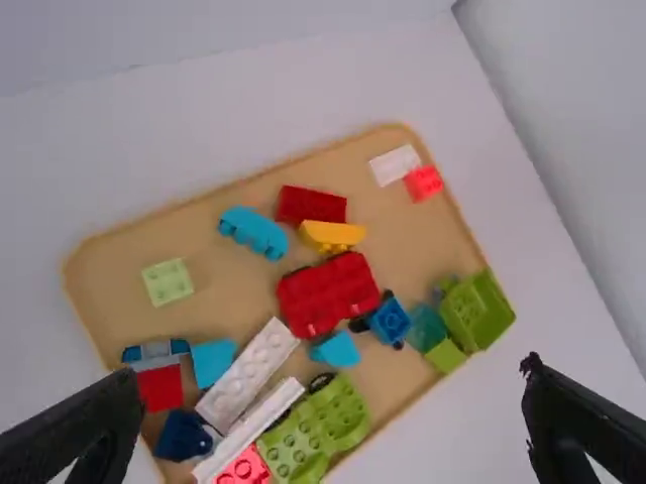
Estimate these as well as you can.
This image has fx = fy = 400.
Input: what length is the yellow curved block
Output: 55 mm.
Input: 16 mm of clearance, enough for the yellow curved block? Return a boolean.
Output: False
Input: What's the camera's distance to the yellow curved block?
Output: 363 mm.
